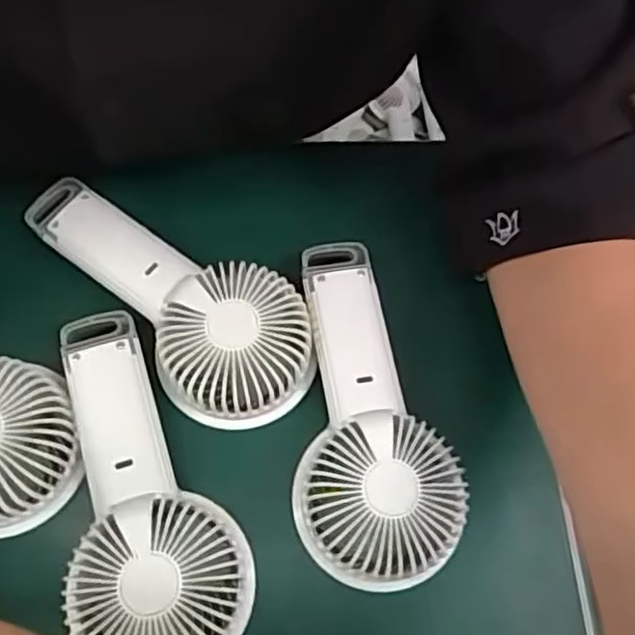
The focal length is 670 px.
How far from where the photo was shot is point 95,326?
1.200ft

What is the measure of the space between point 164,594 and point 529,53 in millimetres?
282

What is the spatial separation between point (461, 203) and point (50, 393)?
24.4 centimetres

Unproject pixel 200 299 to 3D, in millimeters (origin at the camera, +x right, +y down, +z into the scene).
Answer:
(-62, -9, 356)

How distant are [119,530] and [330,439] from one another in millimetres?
110

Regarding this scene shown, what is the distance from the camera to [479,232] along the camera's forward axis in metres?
0.372

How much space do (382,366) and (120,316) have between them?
146mm

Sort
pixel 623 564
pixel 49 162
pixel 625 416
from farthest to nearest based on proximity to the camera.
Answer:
pixel 49 162, pixel 625 416, pixel 623 564

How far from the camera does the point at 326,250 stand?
0.392 metres

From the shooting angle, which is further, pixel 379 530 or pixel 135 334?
pixel 135 334

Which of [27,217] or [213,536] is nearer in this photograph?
[213,536]

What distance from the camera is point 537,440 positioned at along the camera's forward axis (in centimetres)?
37.5

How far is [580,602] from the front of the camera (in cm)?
35.2

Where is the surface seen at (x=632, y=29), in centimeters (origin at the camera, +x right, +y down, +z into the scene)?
(13.6, -12.4, 28.9)

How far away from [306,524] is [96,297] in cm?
18.9

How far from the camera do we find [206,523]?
328 millimetres

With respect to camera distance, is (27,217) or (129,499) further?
(27,217)

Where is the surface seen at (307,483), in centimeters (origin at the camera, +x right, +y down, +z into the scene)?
(-0.5, 8.8, 35.4)

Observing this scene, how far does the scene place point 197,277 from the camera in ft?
1.189

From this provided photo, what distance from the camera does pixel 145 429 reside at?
0.339m

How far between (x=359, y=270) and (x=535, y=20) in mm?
158

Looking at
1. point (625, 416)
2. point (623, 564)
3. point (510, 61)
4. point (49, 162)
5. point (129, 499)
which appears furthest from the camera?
point (49, 162)

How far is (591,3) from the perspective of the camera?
27.4 cm
